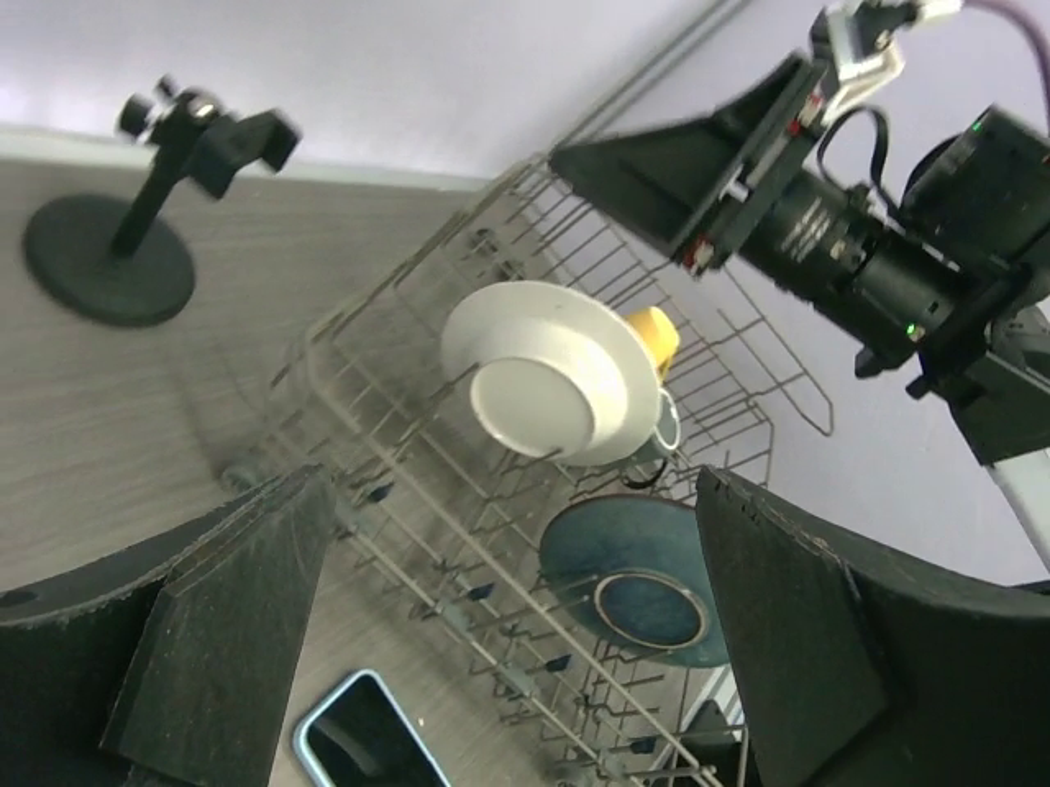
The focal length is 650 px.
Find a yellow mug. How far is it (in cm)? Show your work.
Location: (650, 323)
Edge pixels: (642, 311), (672, 360)
Apparent size = √((672 − 642)² + (360 − 311)²) = 57 px
Physical size ≈ 7.2 cm
Distance = focal length × physical size ÷ apparent size = 650 × 7.2 ÷ 57 = 82.1 cm
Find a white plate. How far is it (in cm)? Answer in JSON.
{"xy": [501, 304], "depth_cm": 53.2}
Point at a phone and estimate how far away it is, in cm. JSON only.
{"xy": [355, 741], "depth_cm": 45.1}
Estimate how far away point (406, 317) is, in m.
0.682
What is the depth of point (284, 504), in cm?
11.8
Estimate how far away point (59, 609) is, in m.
0.065
